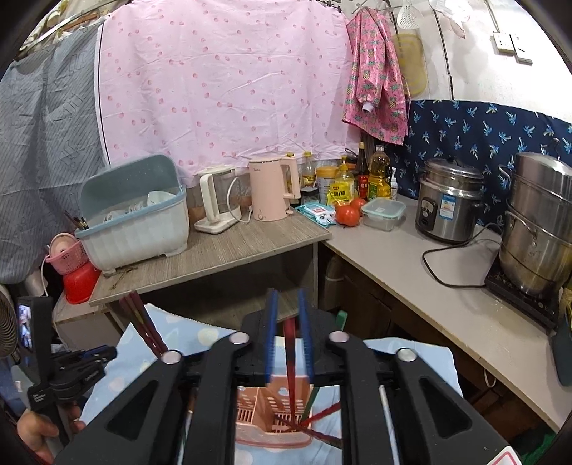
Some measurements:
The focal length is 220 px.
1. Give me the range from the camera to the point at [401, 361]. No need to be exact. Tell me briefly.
About 6 centimetres.
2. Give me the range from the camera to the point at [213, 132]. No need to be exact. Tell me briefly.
About 77 centimetres.
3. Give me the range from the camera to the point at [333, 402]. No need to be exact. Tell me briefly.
About 28 centimetres.
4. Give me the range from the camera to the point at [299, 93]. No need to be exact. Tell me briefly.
About 86 centimetres.
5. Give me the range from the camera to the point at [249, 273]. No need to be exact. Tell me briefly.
About 113 centimetres.
